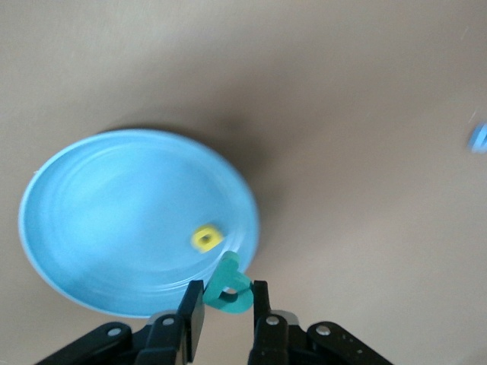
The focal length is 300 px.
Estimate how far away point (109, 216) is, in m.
0.26
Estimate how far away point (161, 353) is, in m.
0.09
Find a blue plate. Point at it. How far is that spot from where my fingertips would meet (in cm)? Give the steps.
Where the fingertips would meet: pixel (227, 297), depth: about 16.4 cm
Blue plate: pixel (114, 208), depth: about 26.2 cm
Ahead = object depth - fingertip depth = 26.2 - 16.4 = 9.8 cm
Right of the fingertips: about -10.7 cm
Down from the fingertips: about -4.2 cm
Distance = sqrt(ahead^2 + right^2 + down^2) = sqrt(9.8^2 + (-10.7)^2 + (-4.2)^2) = 15.1 cm
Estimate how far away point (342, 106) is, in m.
0.26
